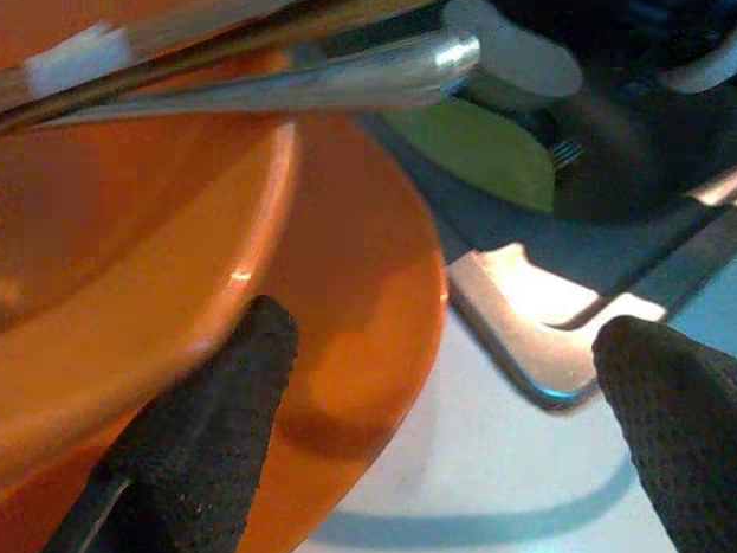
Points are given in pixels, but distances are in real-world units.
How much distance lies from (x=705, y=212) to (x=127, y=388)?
0.258m

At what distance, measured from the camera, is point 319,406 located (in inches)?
4.98

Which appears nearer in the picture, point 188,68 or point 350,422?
point 188,68

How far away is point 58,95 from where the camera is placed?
0.285 feet

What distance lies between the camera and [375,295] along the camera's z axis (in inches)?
5.58

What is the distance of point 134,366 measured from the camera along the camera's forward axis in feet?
0.217

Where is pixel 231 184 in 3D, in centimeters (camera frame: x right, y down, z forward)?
(-2.5, -1.7, 8.6)

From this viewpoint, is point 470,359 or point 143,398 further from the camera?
point 470,359

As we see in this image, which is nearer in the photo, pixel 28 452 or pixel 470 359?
pixel 28 452

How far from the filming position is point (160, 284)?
7.8 centimetres

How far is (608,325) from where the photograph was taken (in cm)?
9.7

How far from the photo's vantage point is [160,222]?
3.49 inches

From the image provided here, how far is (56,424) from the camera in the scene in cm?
6.4

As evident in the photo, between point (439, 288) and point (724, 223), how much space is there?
6.70 inches

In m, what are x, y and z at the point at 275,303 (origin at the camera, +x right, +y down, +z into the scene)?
(-0.016, 0.005, 0.085)

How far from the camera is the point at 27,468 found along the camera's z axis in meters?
0.067

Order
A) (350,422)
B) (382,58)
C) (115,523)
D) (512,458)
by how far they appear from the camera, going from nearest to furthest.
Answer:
(115,523)
(382,58)
(350,422)
(512,458)

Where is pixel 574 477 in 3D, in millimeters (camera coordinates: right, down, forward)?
(65, 63, 151)

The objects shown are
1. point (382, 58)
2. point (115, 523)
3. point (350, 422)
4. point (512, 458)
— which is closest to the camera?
point (115, 523)

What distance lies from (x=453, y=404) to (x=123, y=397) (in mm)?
105

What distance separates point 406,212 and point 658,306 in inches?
4.48

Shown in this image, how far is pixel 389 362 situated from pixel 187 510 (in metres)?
0.081

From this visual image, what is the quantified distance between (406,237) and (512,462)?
0.077 m
